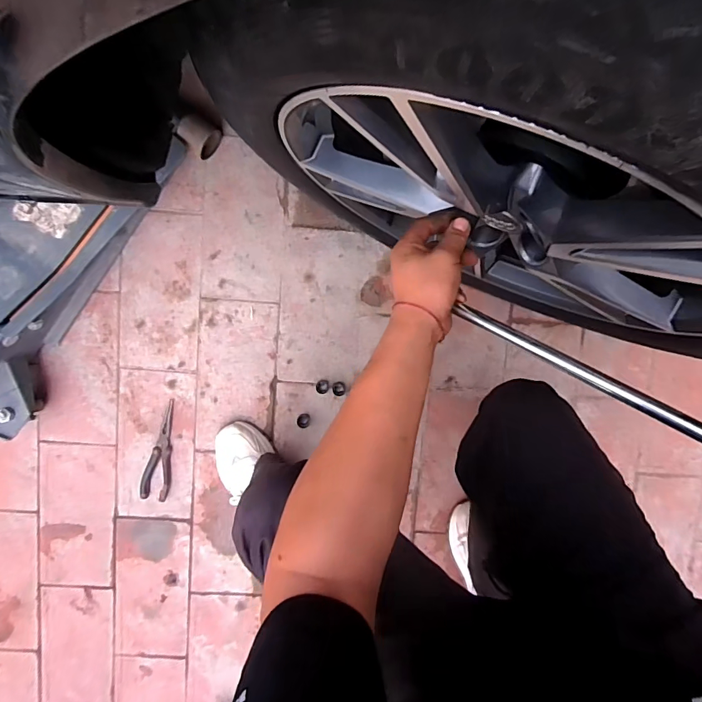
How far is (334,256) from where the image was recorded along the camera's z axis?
0.829 m

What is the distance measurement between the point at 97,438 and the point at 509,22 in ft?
3.033

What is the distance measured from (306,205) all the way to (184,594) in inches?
32.12

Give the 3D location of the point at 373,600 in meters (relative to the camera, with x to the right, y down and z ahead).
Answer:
(0.017, 0.191, 0.334)

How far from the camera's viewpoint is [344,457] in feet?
1.149

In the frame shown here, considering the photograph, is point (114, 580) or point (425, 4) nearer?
point (425, 4)

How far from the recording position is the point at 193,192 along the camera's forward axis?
0.815 m

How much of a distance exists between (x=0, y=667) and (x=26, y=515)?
335mm

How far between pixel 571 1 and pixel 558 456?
0.465 m

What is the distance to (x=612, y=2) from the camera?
0.158 metres

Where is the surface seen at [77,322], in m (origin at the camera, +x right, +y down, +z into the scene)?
(-0.518, -0.054, 0.824)

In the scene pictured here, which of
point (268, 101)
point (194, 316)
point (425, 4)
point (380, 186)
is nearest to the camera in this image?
point (425, 4)

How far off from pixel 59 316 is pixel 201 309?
0.791 feet

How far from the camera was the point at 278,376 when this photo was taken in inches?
33.53

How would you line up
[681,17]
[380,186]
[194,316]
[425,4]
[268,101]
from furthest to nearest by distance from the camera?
1. [194,316]
2. [380,186]
3. [268,101]
4. [425,4]
5. [681,17]

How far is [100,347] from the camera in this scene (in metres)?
0.823

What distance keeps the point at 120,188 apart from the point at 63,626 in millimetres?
939

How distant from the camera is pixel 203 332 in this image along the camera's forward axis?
0.833m

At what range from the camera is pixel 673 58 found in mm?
162

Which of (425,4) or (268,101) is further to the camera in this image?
(268,101)

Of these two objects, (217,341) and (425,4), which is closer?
(425,4)

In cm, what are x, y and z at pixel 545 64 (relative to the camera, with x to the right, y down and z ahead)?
(8.2, -12.1, 18.4)

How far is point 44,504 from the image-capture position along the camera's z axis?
2.837 feet
